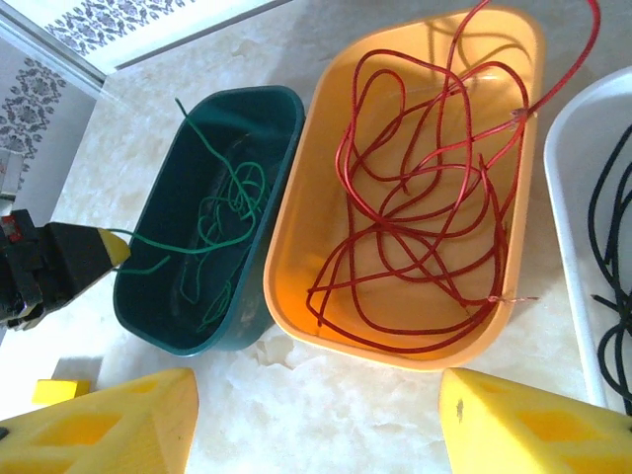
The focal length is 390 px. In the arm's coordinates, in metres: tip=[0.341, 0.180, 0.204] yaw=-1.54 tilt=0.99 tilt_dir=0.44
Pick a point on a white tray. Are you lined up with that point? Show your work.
White tray: pixel (565, 218)
Spot straight below the gripper: (475, 404)
Error right in the image: about 0.070 m
Error up in the image: about 0.084 m
Image right, in the arm's axes = (cos(yaw), sin(yaw)) = (cos(-1.54), sin(-1.54)) = (0.031, -1.000)
Image up, in the arm's axes = (-sin(yaw), cos(yaw)) = (1.000, 0.031)
Move = error right * image right + error up * image up = 0.070 * (0.031, -1.000) + 0.084 * (1.000, 0.031) = (0.086, -0.067) m
Target = tip + move = (0.341, 0.180) + (0.086, -0.067) = (0.427, 0.113) m
Distance to move = sqrt(0.086^2 + (-0.067)^2) = 0.109 m
Lined up (within 0.02 m)? 0.109 >= 0.02, so no
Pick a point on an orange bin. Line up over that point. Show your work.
Orange bin: pixel (297, 248)
Spot straight below the gripper: (475, 404)
Error right in the image: about -0.103 m
Error up in the image: about 0.113 m
Image right, in the arm's axes = (cos(yaw), sin(yaw)) = (cos(-1.54), sin(-1.54)) = (0.031, -1.000)
Image up, in the arm's axes = (-sin(yaw), cos(yaw)) = (1.000, 0.031)
Move = error right * image right + error up * image up = -0.103 * (0.031, -1.000) + 0.113 * (1.000, 0.031) = (0.110, 0.107) m
Target = tip + move = (0.341, 0.180) + (0.110, 0.107) = (0.451, 0.287) m
Distance to move = sqrt(0.110^2 + 0.107^2) = 0.153 m
Lined up before the move (within 0.02 m)? 0.153 >= 0.02, so no
